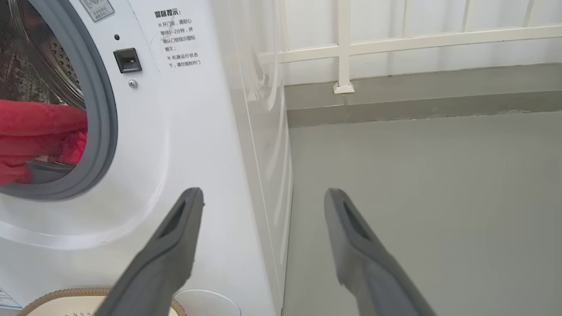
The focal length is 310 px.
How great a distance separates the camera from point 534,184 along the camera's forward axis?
75.0cm

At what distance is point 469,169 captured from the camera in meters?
0.825

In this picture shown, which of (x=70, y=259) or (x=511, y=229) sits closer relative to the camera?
(x=70, y=259)

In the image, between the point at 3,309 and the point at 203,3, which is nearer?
the point at 203,3

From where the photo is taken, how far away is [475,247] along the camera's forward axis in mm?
616

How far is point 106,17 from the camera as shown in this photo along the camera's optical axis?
260mm

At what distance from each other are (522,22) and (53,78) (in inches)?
55.53

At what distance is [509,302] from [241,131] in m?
0.535

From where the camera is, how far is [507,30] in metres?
1.054

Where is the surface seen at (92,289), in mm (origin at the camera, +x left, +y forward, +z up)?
(291, 437, -202)

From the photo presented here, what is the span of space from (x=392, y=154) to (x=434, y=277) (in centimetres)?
41.8

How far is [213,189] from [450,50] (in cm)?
118.4

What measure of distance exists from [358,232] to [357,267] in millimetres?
12

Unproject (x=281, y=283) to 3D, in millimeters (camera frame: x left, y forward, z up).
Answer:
(0, 510, -211)

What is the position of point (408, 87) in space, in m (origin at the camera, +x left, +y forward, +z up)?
(-0.446, 1.141, 0.250)

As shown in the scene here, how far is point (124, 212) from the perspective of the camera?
15.06 inches

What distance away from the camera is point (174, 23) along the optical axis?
0.243m

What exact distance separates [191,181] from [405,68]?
3.706ft

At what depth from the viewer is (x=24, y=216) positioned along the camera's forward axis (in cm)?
41.0

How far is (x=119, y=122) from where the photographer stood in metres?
0.316

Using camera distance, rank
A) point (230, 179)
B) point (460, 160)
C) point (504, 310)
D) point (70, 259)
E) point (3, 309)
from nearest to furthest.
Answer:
point (230, 179), point (70, 259), point (504, 310), point (3, 309), point (460, 160)

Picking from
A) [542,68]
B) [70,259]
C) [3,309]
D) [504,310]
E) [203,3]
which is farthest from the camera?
[542,68]
